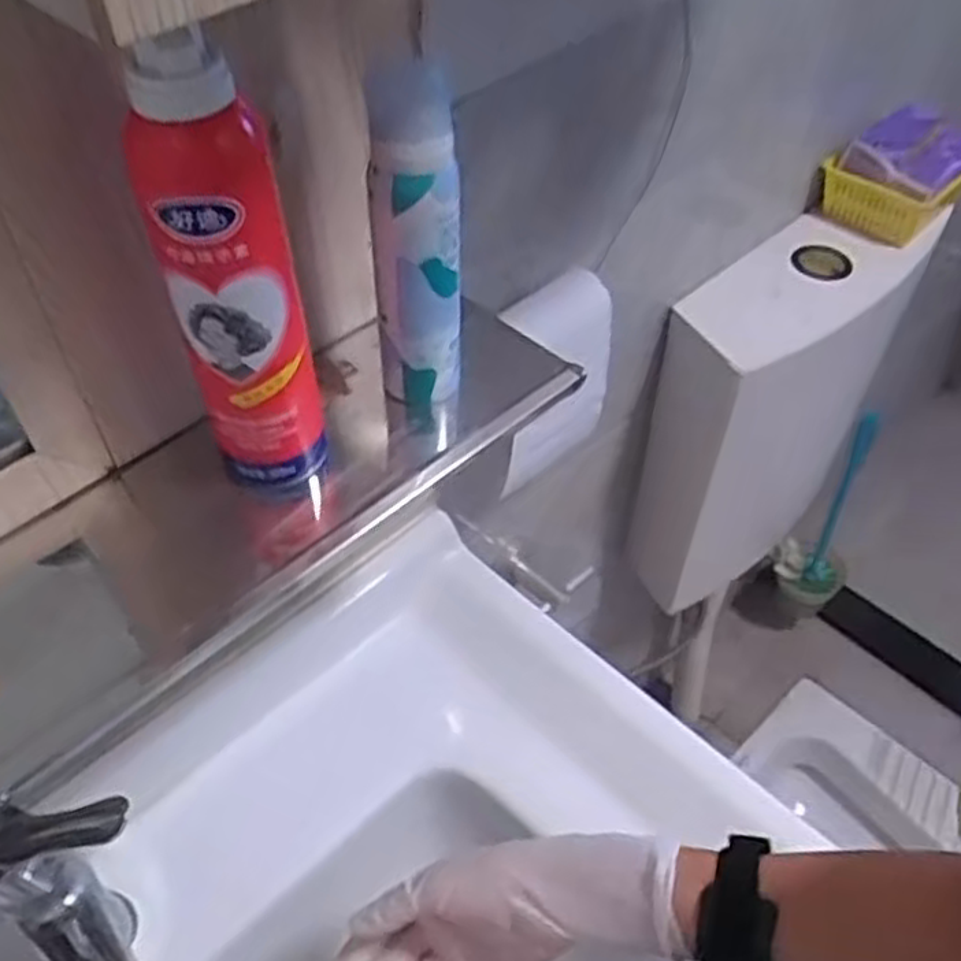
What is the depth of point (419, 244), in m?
0.414
